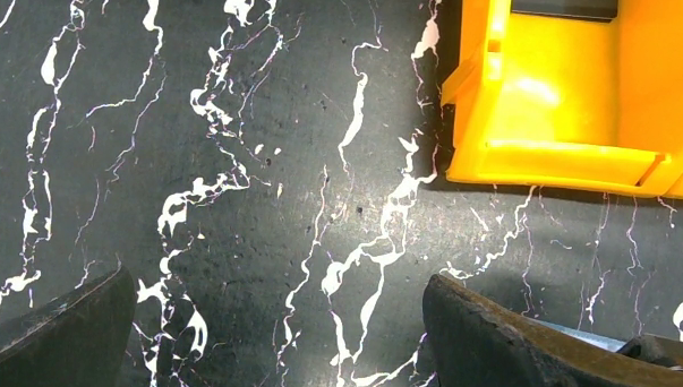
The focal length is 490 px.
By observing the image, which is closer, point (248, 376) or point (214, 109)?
point (248, 376)

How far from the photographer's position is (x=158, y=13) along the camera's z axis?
31.1 centimetres

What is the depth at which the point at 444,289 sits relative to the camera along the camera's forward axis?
0.447 feet

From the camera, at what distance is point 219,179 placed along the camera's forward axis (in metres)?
0.300

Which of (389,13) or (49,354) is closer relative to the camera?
(49,354)

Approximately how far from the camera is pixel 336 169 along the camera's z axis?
1.011 ft

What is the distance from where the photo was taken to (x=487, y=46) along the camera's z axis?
0.802ft

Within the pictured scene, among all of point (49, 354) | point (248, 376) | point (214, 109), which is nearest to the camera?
point (49, 354)

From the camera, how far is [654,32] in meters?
0.299

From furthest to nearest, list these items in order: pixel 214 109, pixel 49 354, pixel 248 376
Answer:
1. pixel 214 109
2. pixel 248 376
3. pixel 49 354

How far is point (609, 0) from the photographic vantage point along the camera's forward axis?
334 millimetres

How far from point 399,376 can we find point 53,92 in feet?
0.919

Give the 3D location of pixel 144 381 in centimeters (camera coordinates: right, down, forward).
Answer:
(-11.9, 11.4, 27.8)

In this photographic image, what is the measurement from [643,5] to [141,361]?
0.363 m

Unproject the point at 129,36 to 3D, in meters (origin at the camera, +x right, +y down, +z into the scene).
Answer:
(-0.136, -0.101, 0.307)

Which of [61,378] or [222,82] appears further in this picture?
[222,82]

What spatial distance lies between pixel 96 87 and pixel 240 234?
0.132 meters

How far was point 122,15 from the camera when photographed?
30.8 cm

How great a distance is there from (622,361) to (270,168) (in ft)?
0.783

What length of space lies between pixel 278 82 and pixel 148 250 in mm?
133

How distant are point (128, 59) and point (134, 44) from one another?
0.034ft

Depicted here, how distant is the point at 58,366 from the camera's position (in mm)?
93

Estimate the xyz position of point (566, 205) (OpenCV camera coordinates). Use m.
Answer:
(0.138, 0.008, 0.320)
